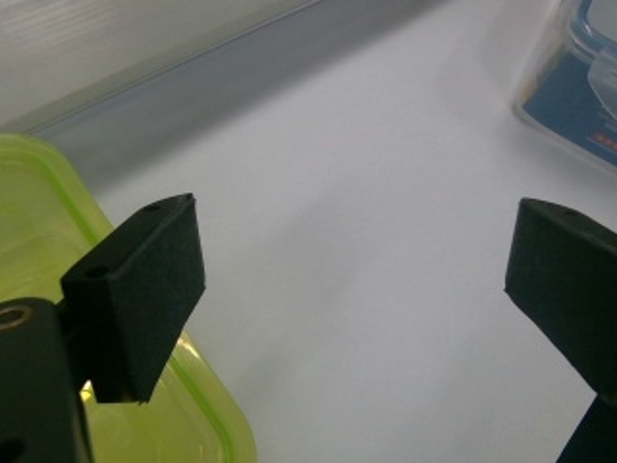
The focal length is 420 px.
Estimate the camera's range to the point at (x=436, y=249). I need it in millimeters. Answer in JSON.
Answer:
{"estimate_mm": 211}
Camera distance of the point at (x=134, y=116)? I need it in millimeters. Answer in JSON.
Answer:
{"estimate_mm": 218}
Is the point at (x=255, y=325) less than 260 mm from the camera? Answer in JSON.
Answer:
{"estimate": true}
From the camera, how far is the point at (x=521, y=400)? I need it in millimeters. Answer in JSON.
Answer:
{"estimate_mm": 182}
Which object lies further away from the lens, the point at (x=47, y=321) or the point at (x=139, y=81)? Answer in JSON.
Answer:
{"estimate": "point at (x=139, y=81)"}
